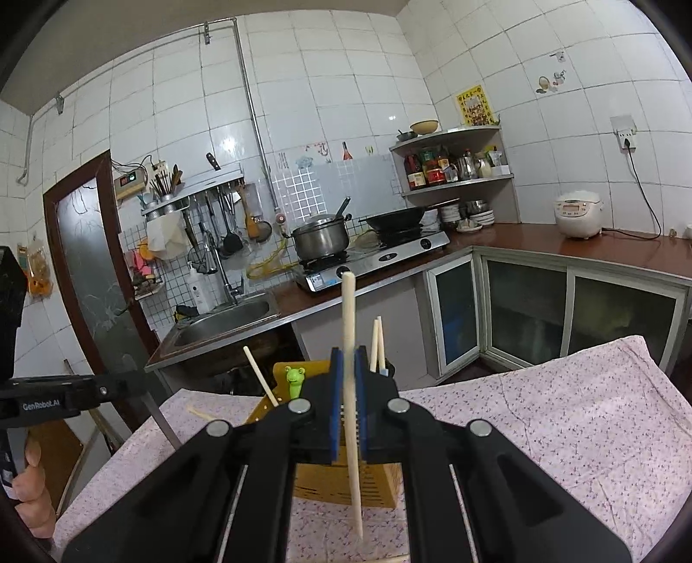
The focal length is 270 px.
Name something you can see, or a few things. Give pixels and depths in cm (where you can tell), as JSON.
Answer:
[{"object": "pale chopstick", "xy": [350, 347], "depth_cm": 12.2}, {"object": "holder", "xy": [346, 481]}]

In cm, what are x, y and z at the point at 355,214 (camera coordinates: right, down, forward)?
(5.5, -42.7, 158.1)

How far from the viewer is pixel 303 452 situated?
0.215 feet

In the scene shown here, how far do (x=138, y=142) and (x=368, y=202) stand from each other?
59.00 inches

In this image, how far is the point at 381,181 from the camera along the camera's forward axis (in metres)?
1.611

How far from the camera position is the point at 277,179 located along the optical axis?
137.4cm

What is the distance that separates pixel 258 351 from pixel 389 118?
1638mm

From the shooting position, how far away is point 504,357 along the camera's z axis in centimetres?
121.5

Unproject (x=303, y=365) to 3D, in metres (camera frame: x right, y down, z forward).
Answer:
(-0.047, 0.088, 0.279)

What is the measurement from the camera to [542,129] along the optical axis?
3.251 ft

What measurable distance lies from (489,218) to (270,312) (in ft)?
4.764

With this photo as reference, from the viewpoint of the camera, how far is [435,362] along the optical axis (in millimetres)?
1273

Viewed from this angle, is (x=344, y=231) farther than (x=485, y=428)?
Yes

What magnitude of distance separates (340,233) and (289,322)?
452mm

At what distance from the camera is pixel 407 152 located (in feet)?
5.203

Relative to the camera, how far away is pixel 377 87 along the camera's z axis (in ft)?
4.872

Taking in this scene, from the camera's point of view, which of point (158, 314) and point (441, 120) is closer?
point (158, 314)

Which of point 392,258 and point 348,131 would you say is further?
point 348,131
